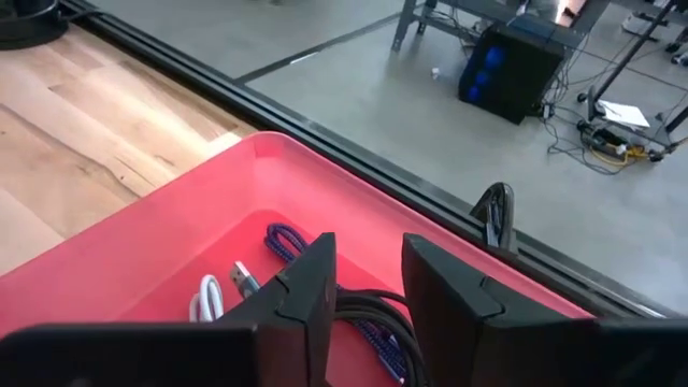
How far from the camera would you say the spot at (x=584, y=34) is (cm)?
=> Depth: 223 cm.
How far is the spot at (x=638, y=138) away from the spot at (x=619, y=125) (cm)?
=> Straight line: 13 cm.
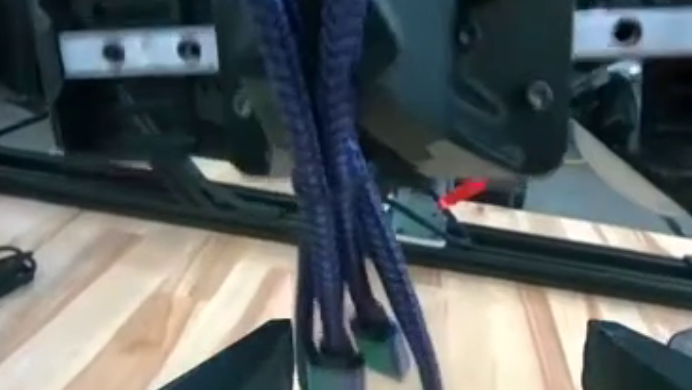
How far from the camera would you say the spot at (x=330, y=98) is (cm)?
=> Depth: 8 cm.
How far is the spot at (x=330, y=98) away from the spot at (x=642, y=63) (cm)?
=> Straight line: 9 cm.
